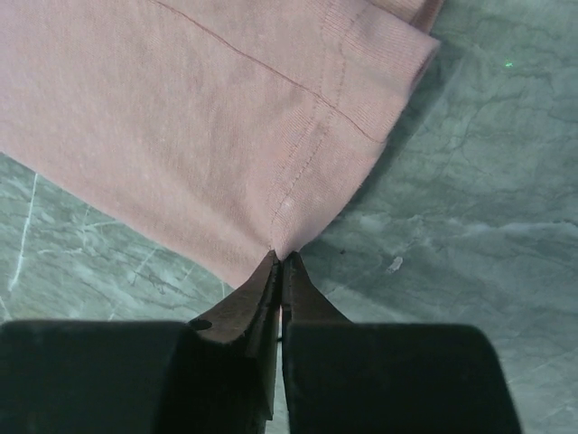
sensor-to-surface at (450, 87) distance = 103 millimeters
distance from the surface at (413, 231) to the surface at (365, 162) = 33 millimeters
the surface at (248, 108) depth from viewpoint = 126 millimeters
closer one (the surface at (389, 221), the surface at (59, 189)) = the surface at (389, 221)
farther item, the surface at (457, 122) vs the surface at (413, 231) = the surface at (413, 231)
lens-to-surface at (365, 162) distance = 116 millimeters
